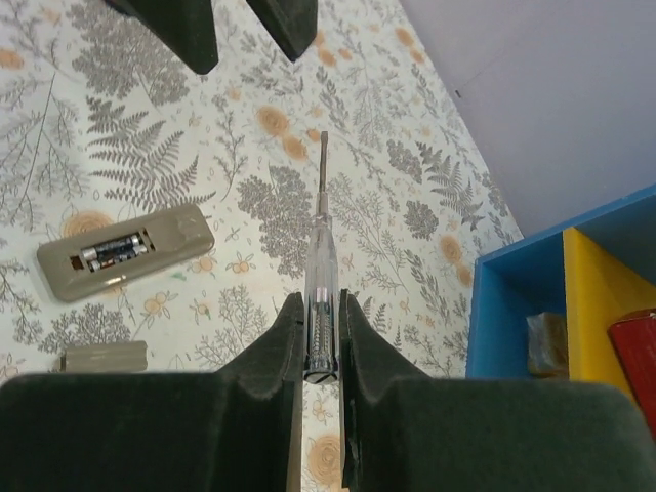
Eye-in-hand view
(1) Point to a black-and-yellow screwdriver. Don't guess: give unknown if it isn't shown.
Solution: unknown
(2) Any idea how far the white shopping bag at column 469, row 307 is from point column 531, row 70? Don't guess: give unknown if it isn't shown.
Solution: unknown
